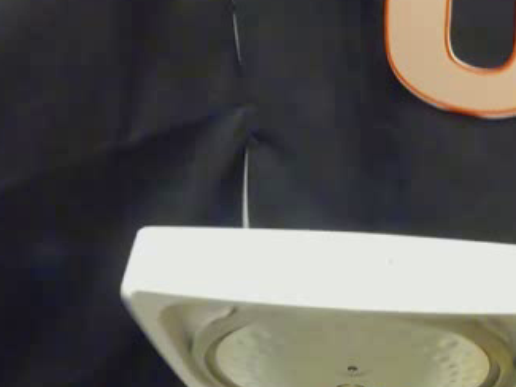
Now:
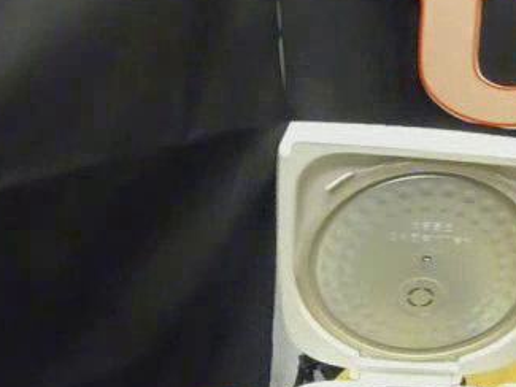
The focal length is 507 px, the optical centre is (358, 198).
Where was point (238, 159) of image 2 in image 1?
[191, 153]
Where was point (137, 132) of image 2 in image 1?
[70, 140]
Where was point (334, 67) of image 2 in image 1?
[292, 46]
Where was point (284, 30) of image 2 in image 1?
[239, 8]
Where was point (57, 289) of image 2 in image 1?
[3, 315]
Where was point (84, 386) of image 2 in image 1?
out of view
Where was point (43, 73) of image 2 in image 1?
out of view
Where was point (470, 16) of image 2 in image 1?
out of view
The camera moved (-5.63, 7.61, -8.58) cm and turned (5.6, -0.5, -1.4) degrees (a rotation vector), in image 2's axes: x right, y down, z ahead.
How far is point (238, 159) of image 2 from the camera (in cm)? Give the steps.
Match in image 1: (191, 153)
Lens distortion: too large to triangulate
Depth ~ 98.5 cm
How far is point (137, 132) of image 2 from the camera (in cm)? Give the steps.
Match in image 1: (70, 140)
Lens distortion: too large to triangulate
Depth ~ 72.1 cm
